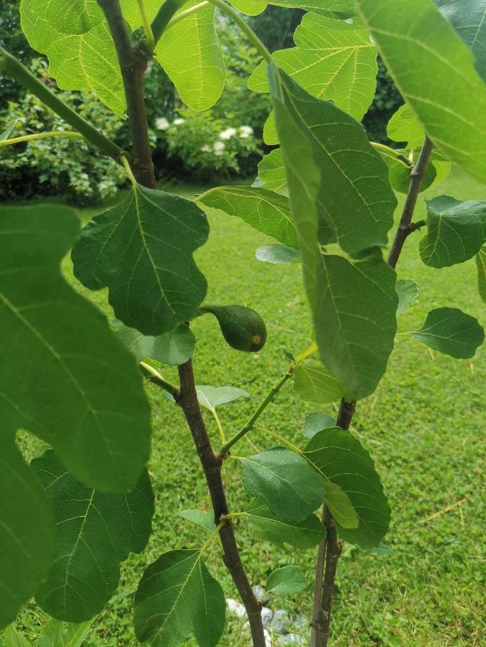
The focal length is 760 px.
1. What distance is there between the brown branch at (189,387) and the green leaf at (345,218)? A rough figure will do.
0.20 m
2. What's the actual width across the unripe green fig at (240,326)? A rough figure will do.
0.03 m
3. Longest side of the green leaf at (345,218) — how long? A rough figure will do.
0.21 m
